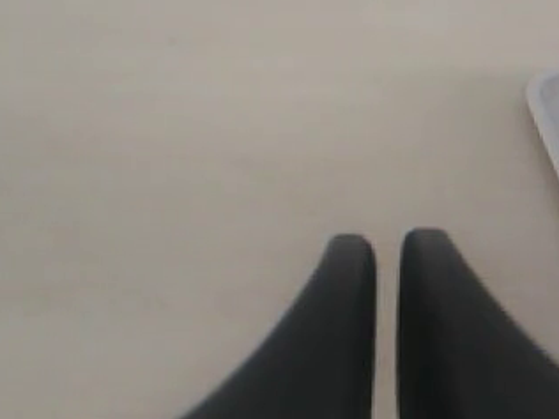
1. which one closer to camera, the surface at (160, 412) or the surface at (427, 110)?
The surface at (160, 412)
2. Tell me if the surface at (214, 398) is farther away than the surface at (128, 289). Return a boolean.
False
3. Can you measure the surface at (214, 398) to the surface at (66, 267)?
11.8 inches
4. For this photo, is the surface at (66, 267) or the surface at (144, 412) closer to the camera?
The surface at (144, 412)
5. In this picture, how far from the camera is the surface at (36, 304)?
14.0 inches
